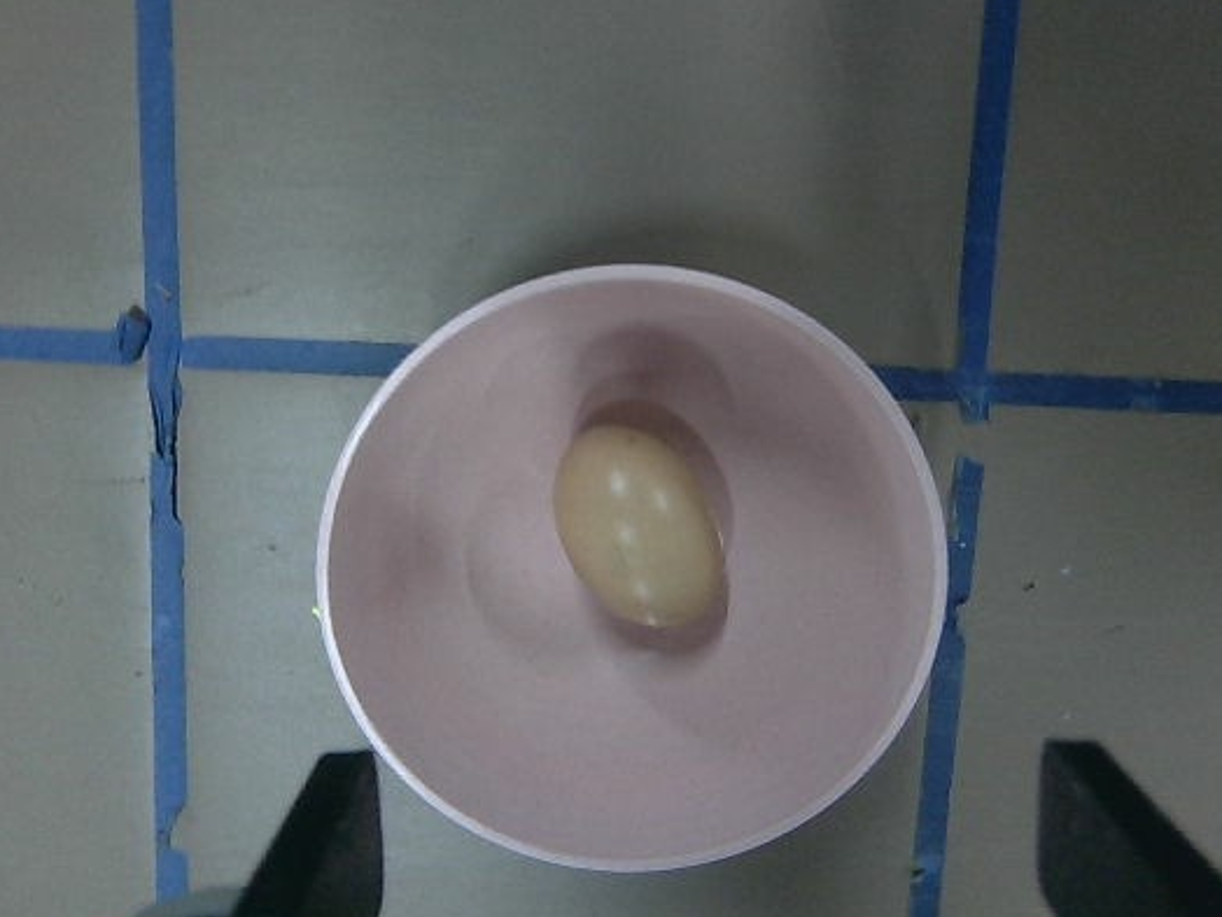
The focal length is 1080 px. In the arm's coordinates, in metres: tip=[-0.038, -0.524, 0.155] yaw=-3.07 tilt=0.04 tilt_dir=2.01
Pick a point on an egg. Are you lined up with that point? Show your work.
Egg: at (635, 521)
Where the gripper would land: (658, 541)
Gap right in the image ≈ -0.006 m
Gap up in the image ≈ 0.004 m
Image right, in the arm's axes = (cos(yaw), sin(yaw)) = (cos(-3.07), sin(-3.07)) = (-0.997, -0.072)
Image up, in the arm's axes = (-sin(yaw), cos(yaw)) = (0.072, -0.997)
Move = gap right × image right + gap up × image up = -0.006 × (-0.997, -0.072) + 0.004 × (0.072, -0.997) = (0.006, -0.004) m
Goal = tip + move = (-0.038, -0.524) + (0.006, -0.004) = (-0.032, -0.528) m
Distance to move = √(0.006² + (-0.004)²) = 0.007 m
Lined up (within 0.02 m)? 0.007 < 0.02, so yes
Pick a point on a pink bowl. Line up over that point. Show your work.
Pink bowl: at (588, 743)
Where the gripper would land: (658, 541)
Gap right in the image ≈ -0.019 m
Gap up in the image ≈ -0.062 m
Image right, in the arm's axes = (cos(yaw), sin(yaw)) = (cos(-3.07), sin(-3.07)) = (-0.997, -0.072)
Image up, in the arm's axes = (-sin(yaw), cos(yaw)) = (0.072, -0.997)
Move = gap right × image right + gap up × image up = -0.019 × (-0.997, -0.072) + (-0.062) × (0.072, -0.997) = (0.014, 0.063) m
Goal = tip + move = (-0.038, -0.524) + (0.014, 0.063) = (-0.024, -0.461) m
Distance to move = √(0.014² + 0.063²) = 0.065 m
Lined up to begin with (within 0.02 m)? 0.065 ≥ 0.02, so no
